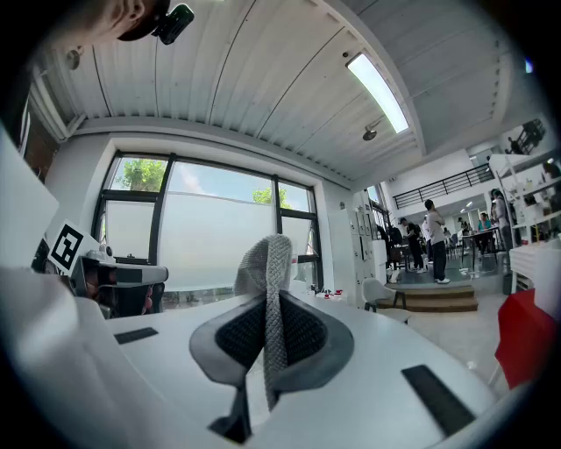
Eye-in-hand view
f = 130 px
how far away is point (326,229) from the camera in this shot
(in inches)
94.9 inches
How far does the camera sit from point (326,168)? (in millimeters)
2602 millimeters
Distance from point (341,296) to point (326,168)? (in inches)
97.2 inches
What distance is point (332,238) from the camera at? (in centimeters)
227.7 centimeters
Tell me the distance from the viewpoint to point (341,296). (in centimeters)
182.2 centimeters
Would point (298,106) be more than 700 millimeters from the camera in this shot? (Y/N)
Y
